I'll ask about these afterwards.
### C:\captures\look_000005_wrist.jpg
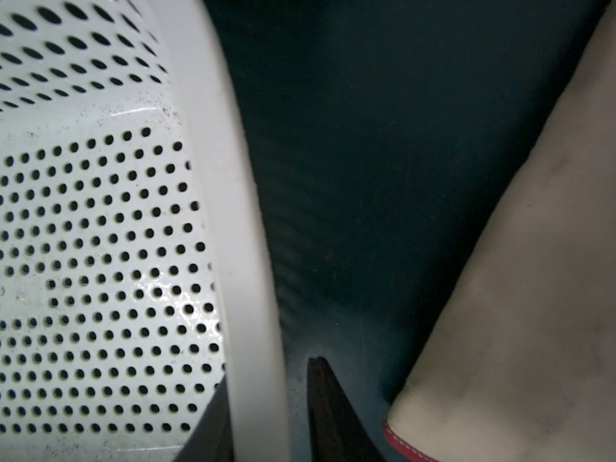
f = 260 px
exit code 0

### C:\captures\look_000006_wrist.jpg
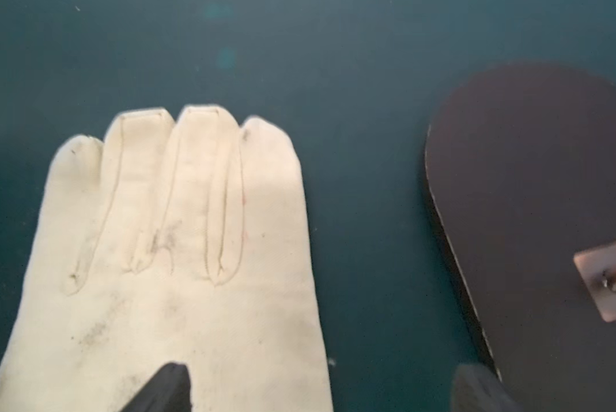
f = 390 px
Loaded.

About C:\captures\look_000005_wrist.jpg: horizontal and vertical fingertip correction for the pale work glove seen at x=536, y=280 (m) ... 0.112 right; 0.020 up
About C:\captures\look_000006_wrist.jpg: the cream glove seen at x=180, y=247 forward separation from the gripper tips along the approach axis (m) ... 0.089
